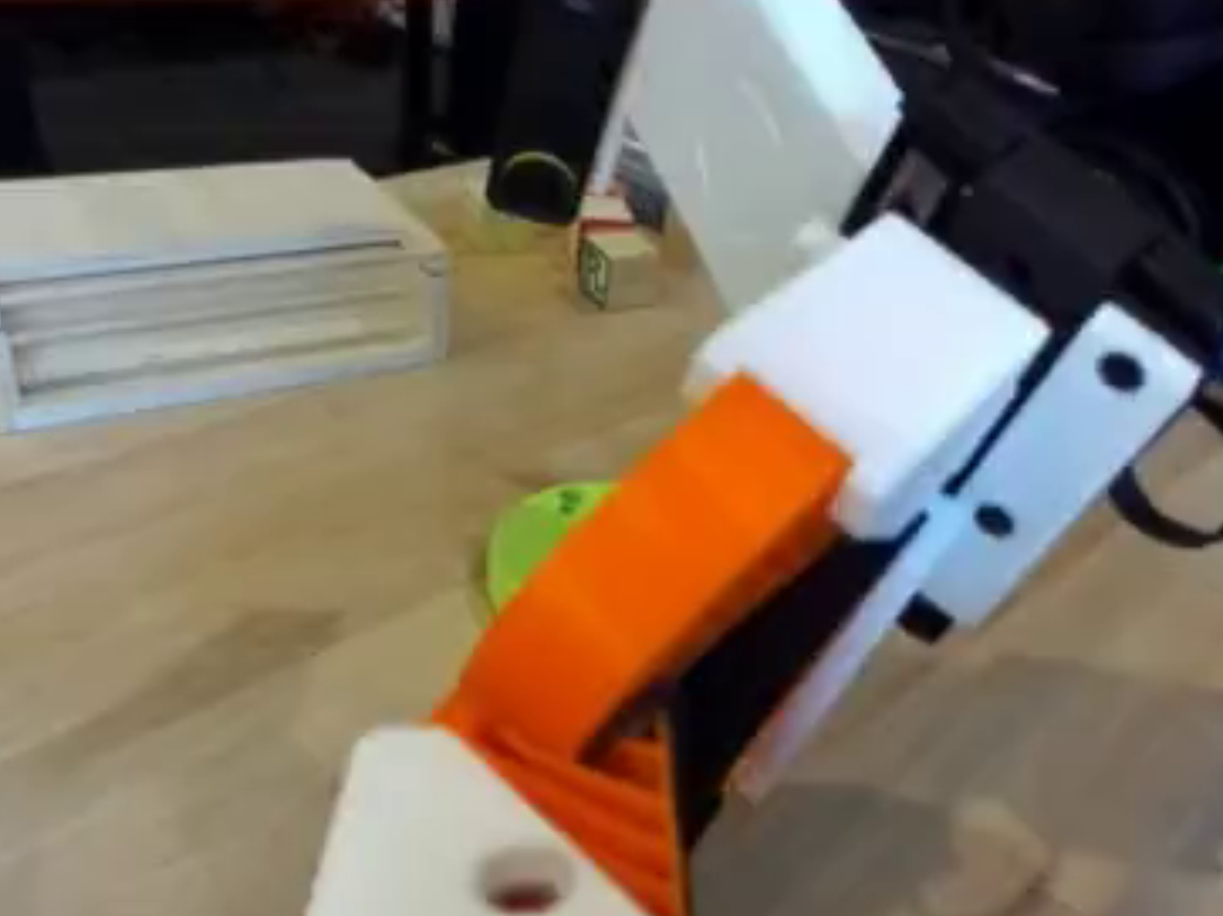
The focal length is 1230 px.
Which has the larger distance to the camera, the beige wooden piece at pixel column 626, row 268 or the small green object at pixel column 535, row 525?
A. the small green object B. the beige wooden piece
B

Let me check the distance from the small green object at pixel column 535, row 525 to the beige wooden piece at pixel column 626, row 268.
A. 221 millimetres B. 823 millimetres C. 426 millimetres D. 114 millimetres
A

